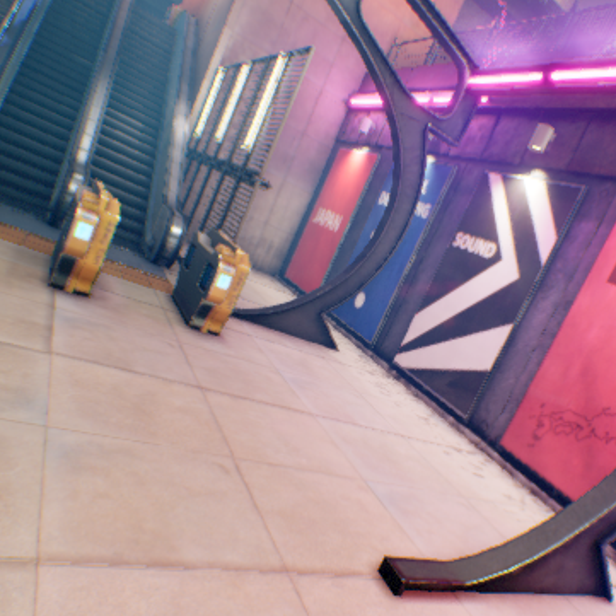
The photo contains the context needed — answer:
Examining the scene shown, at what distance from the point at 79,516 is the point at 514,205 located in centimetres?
876

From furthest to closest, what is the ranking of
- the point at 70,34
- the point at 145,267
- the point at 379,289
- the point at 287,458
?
the point at 70,34 > the point at 379,289 > the point at 145,267 > the point at 287,458

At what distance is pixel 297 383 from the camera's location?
26.5 feet

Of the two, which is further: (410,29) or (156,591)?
(410,29)

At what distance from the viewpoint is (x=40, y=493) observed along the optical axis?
357 cm

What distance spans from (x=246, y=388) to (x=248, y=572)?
11.6 feet

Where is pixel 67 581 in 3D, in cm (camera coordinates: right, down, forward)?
(-124, 145, 296)

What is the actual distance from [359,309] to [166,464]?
928cm

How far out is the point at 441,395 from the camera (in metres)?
9.87

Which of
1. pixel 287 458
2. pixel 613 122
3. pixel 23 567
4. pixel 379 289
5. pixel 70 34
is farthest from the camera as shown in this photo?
pixel 70 34

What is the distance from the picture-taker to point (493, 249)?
32.4 ft

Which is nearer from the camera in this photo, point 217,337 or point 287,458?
point 287,458

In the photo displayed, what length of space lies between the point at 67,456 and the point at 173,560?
1.21 m

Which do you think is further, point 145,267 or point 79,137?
point 79,137

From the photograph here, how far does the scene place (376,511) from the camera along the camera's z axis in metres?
5.06

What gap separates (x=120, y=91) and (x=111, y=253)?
7354mm

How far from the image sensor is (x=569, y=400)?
24.5 ft

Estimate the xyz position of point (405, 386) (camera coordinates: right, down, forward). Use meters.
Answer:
(2.02, 1.62, 10.85)

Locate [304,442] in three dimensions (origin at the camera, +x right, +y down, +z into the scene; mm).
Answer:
(-8, 1509, 6000)

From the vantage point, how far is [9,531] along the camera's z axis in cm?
317

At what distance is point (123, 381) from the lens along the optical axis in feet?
18.7

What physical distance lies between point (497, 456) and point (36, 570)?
7.01 metres

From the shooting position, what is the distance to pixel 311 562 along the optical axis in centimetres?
389
